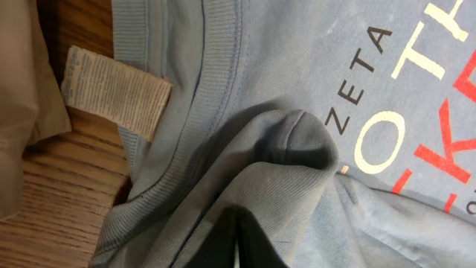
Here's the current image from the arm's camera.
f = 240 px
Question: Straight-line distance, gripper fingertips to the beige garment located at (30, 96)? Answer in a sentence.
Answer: The Euclidean distance from the gripper fingertips to the beige garment located at (30, 96) is 89 millimetres.

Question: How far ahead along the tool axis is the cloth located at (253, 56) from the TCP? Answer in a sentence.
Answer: For the fingertips to be even with the cloth located at (253, 56), the arm must advance 52 millimetres.

